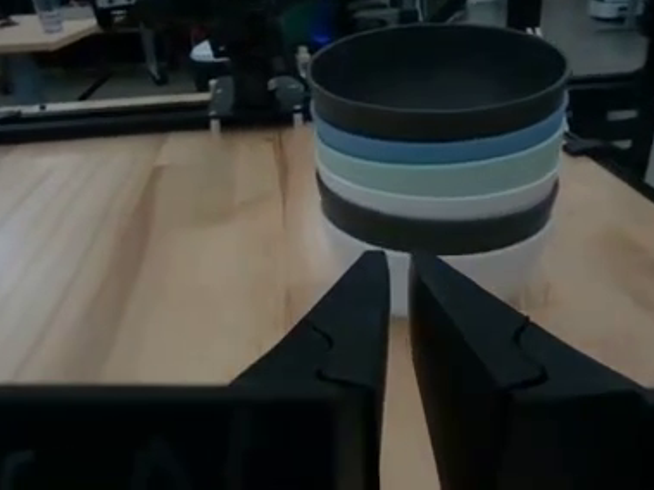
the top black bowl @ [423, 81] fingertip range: 29 centimeters
